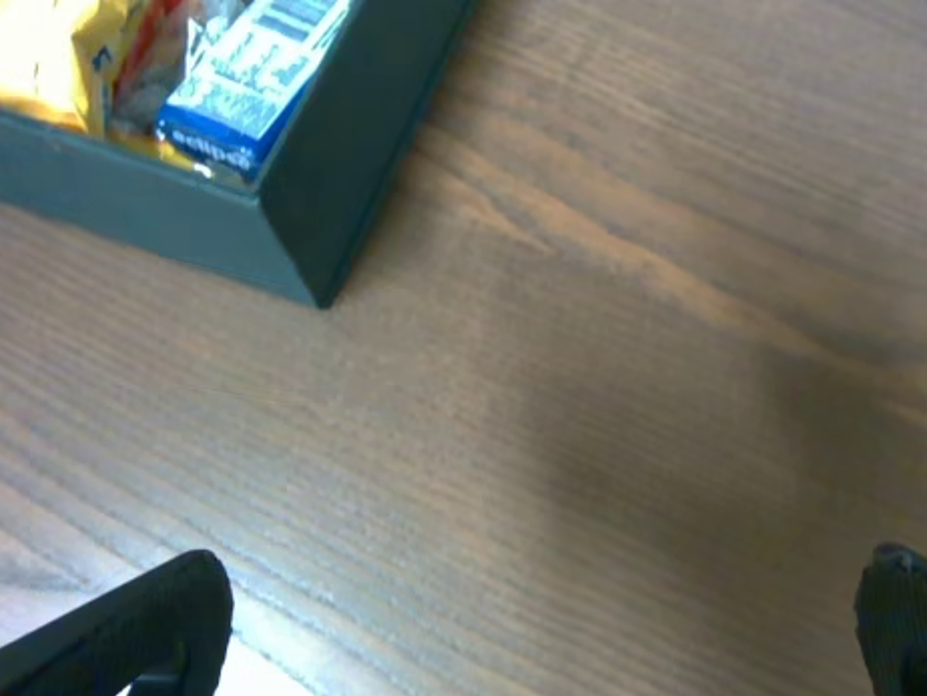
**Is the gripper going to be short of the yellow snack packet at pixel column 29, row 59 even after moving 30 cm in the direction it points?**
no

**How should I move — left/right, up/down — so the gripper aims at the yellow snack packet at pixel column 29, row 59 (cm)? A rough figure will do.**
Slide 15 cm left and 7 cm up.

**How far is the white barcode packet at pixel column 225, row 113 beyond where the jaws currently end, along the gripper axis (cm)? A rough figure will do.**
13 cm ahead.

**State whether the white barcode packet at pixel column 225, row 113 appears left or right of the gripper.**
Left, judging by the image.

